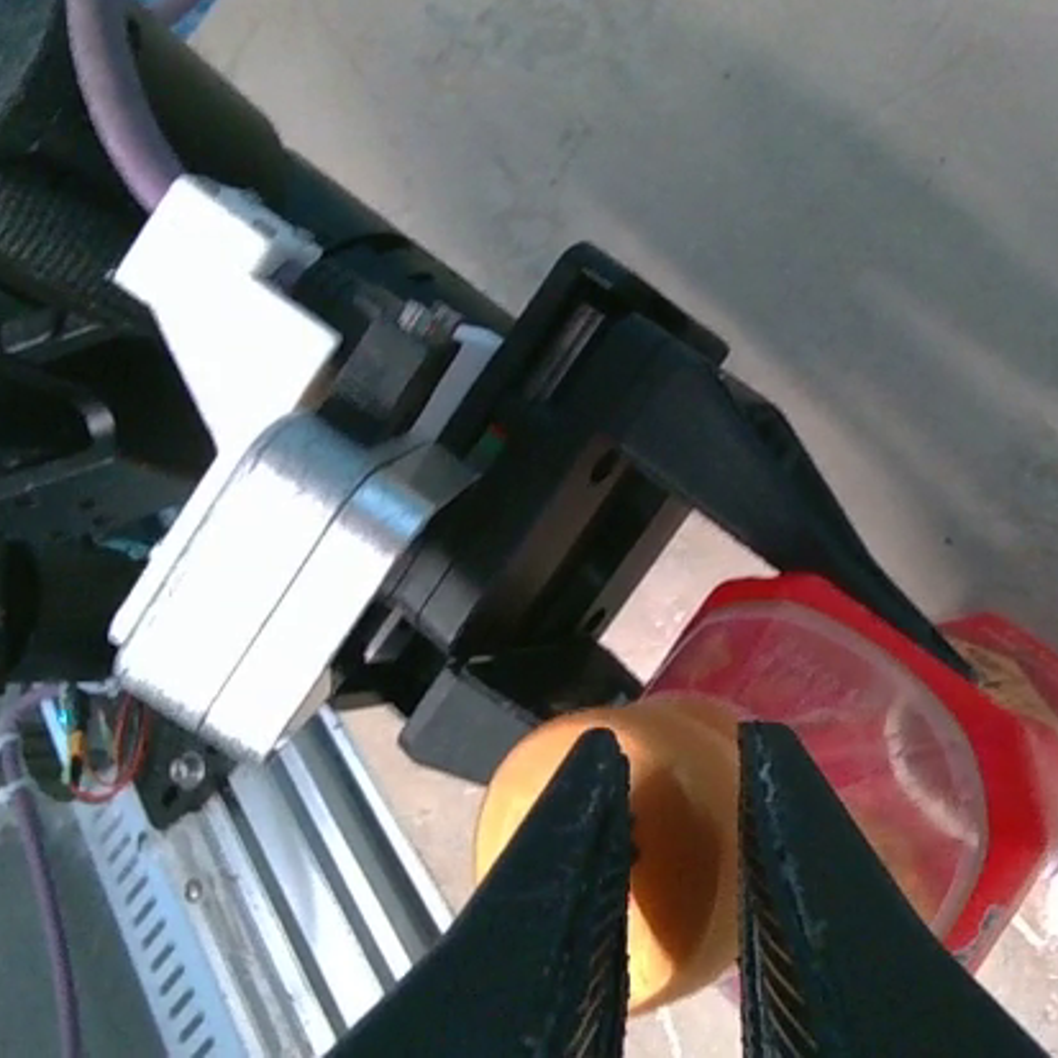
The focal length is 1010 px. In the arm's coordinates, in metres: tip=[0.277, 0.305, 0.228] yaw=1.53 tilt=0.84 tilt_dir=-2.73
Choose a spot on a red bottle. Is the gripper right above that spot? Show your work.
Red bottle: pixel (969, 782)
Spot straight below the gripper: (694, 778)
Error right in the picture ≈ 0.015 m
Error up in the picture ≈ -0.004 m
Picture right, in the arm's axes = (cos(yaw), sin(yaw)) = (cos(1.53), sin(1.53)) = (0.041, 0.999)
Picture up, in the arm's axes = (-sin(yaw), cos(yaw)) = (-0.999, 0.041)
Move = error right · picture right + error up · picture up = 0.015 · (0.041, 0.999) + (-0.004) · (-0.999, 0.041) = (0.005, 0.015) m
New position = tip + move = (0.277, 0.305) + (0.005, 0.015) = (0.282, 0.320) m
Distance to move = √(0.005² + 0.015²) = 0.016 m
Lined up (within 0.02 m)? 0.016 < 0.02, so yes
